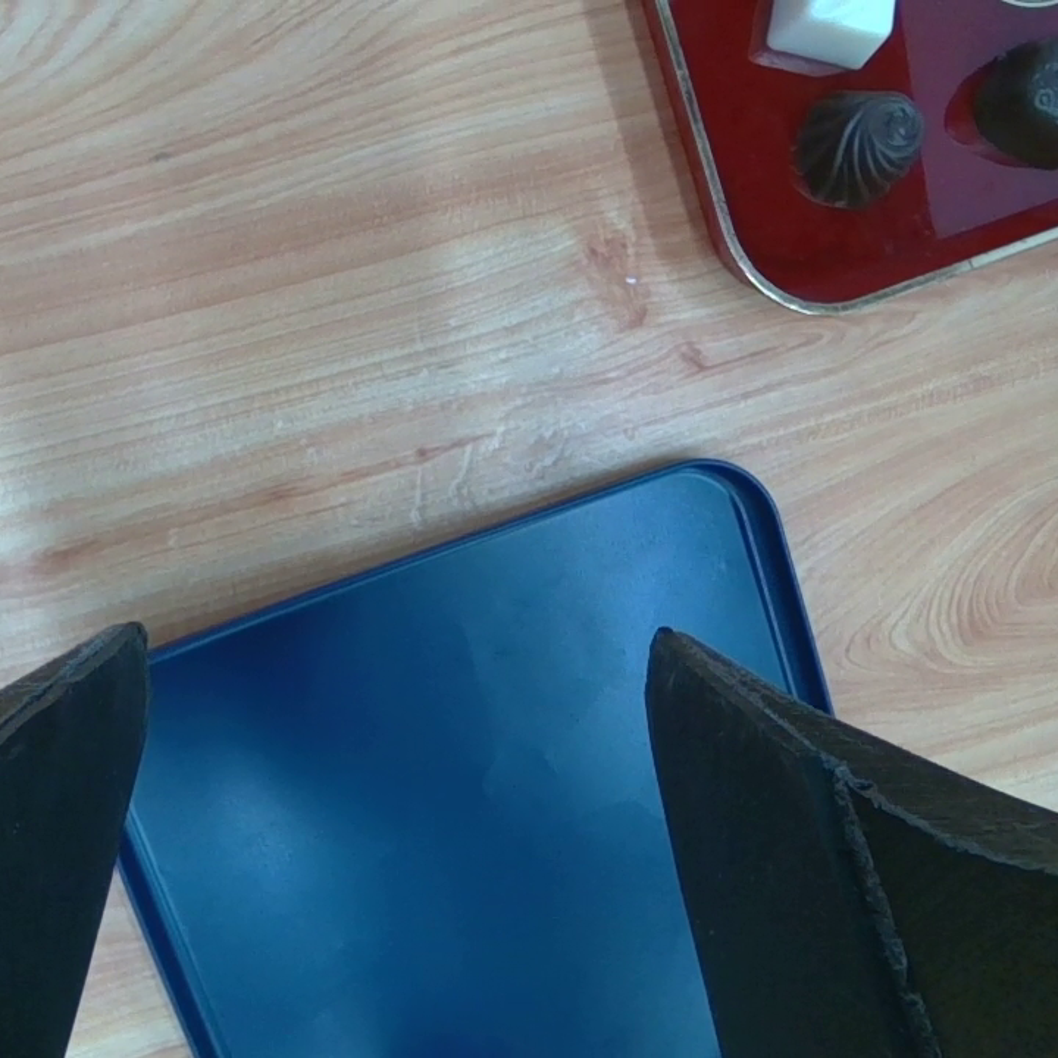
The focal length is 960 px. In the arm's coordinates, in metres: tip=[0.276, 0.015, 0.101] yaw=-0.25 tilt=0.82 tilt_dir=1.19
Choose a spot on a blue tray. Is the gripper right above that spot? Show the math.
Blue tray: at (397, 864)
Where the gripper would land: (347, 588)
Gap right in the picture ≈ 0.015 m
Gap up in the picture ≈ -0.075 m
Picture right, in the arm's axes = (cos(yaw), sin(yaw)) = (cos(-0.25), sin(-0.25)) = (0.969, -0.247)
Picture up, in the arm's axes = (-sin(yaw), cos(yaw)) = (0.247, 0.969)
Move = gap right × picture right + gap up × picture up = 0.015 × (0.969, -0.247) + (-0.075) × (0.247, 0.969) = (-0.004, -0.076) m
Goal = tip + move = (0.276, 0.015) + (-0.004, -0.076) = (0.272, -0.061) m
Length of the move = √((-0.004)² + (-0.076)²) = 0.076 m
Lined up (within 0.02 m)? 0.076 ≥ 0.02, so no
